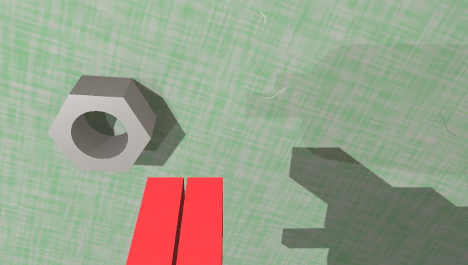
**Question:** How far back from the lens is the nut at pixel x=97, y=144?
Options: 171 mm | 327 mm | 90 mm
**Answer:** 171 mm

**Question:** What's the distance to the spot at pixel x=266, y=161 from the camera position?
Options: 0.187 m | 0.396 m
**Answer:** 0.187 m

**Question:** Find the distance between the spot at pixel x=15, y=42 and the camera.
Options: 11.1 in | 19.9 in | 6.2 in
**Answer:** 6.2 in

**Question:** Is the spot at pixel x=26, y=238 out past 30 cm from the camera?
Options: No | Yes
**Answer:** No

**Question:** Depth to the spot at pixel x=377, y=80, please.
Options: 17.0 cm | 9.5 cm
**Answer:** 17.0 cm

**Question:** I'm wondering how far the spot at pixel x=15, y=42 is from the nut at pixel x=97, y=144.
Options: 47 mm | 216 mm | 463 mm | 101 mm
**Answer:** 47 mm

